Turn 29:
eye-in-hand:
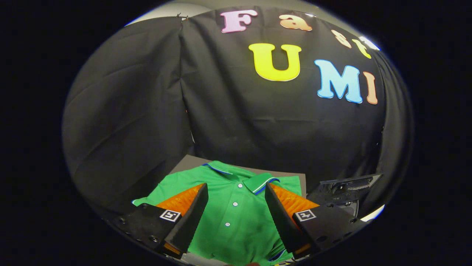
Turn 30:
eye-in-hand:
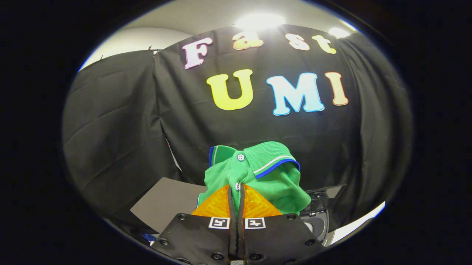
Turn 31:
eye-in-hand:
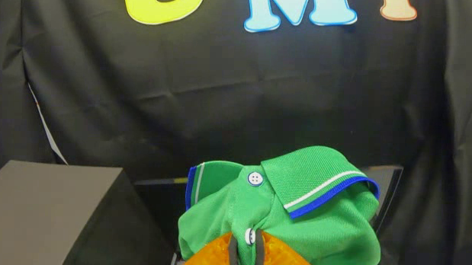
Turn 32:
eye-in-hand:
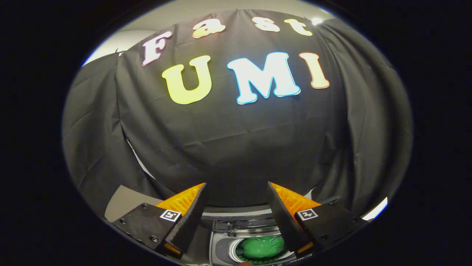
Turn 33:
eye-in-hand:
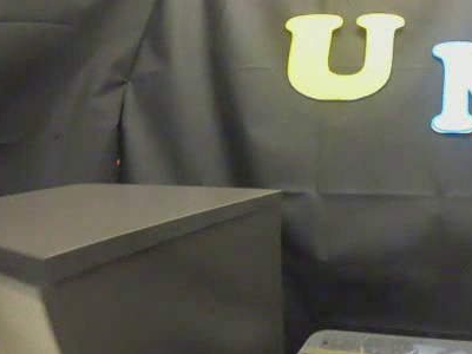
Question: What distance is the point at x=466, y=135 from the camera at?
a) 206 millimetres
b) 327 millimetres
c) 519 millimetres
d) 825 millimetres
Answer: d)

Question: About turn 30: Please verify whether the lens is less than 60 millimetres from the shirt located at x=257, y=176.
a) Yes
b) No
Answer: b)

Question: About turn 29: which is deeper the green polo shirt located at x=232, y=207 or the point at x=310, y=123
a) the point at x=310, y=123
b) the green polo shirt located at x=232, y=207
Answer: a)

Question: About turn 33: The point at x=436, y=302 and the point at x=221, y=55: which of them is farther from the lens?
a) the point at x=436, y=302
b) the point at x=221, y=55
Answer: b)

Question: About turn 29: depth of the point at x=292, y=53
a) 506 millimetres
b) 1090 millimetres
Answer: a)

